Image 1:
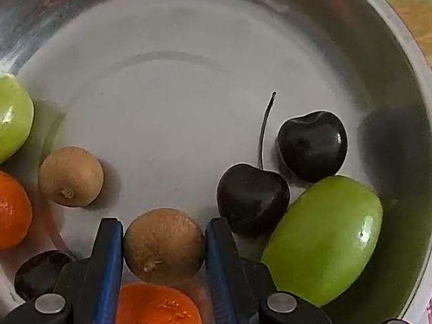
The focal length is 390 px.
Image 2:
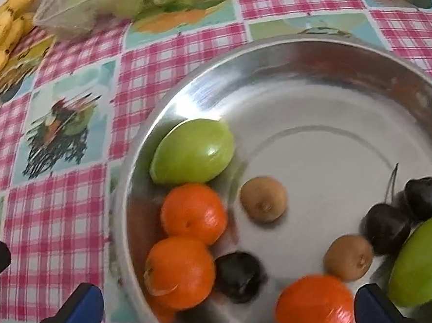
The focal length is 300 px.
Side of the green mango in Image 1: right.
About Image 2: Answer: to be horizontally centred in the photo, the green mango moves left.
